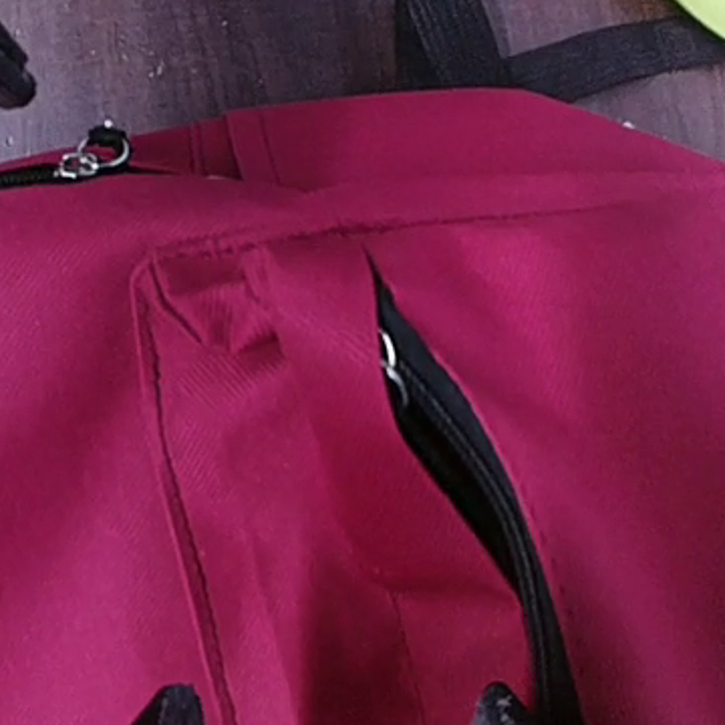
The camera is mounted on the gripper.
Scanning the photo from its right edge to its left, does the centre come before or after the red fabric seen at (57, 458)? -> Before
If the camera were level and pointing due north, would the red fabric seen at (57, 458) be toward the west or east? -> West
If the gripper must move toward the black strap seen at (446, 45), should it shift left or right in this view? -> Right
